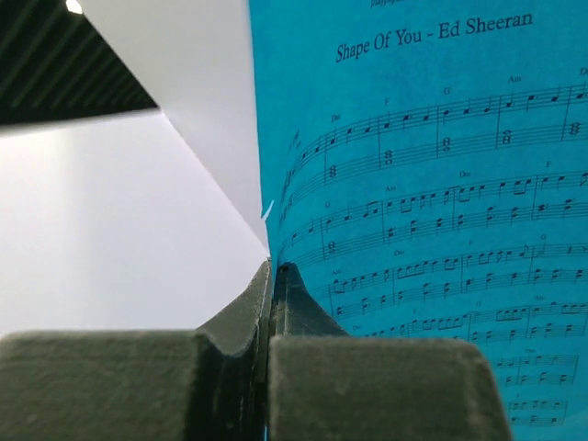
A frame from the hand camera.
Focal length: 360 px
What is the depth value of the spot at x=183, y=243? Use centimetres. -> Approx. 56.9 cm.
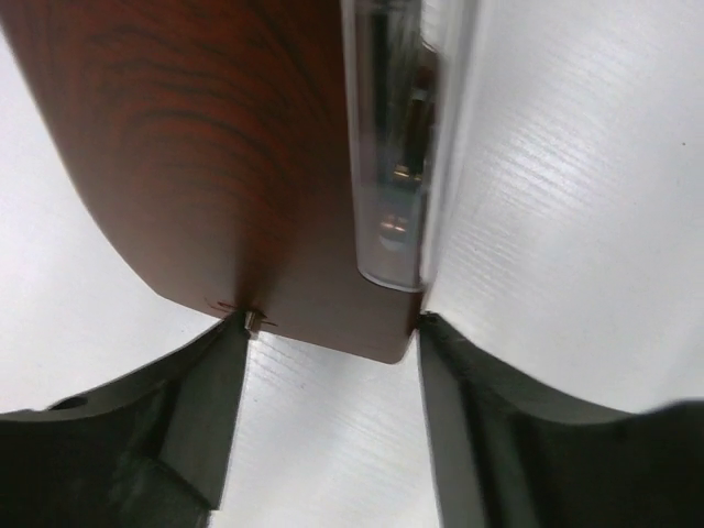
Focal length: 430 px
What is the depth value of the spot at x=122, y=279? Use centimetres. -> Approx. 20.1 cm.
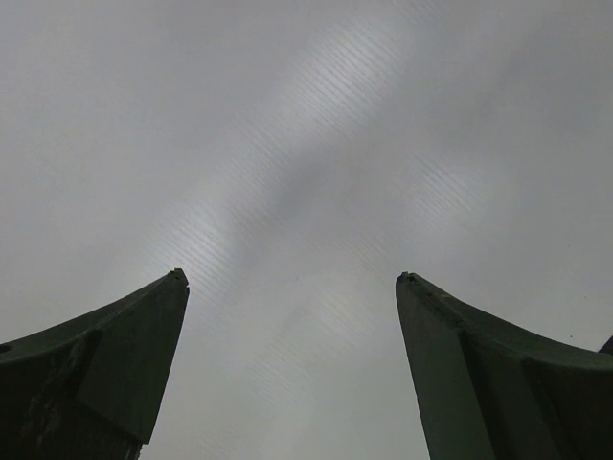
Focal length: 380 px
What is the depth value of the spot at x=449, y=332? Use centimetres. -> Approx. 9.6 cm.
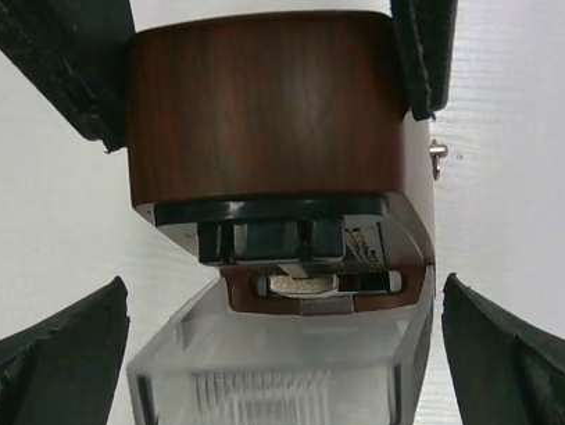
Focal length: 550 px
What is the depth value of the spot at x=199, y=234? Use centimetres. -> Approx. 8.0 cm.
